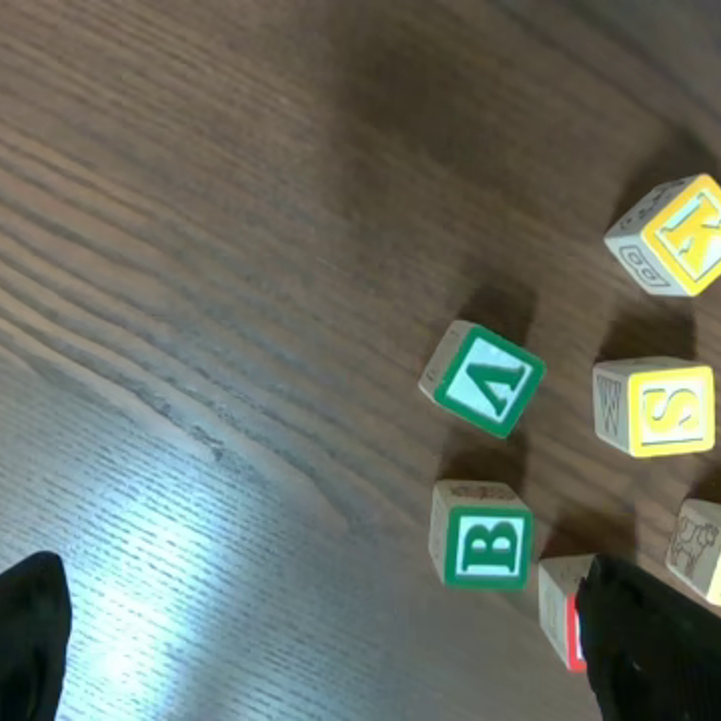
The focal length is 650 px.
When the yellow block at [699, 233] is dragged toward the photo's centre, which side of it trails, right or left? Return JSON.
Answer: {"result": "right"}
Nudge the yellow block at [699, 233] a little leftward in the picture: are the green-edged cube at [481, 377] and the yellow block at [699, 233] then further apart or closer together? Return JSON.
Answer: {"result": "closer together"}
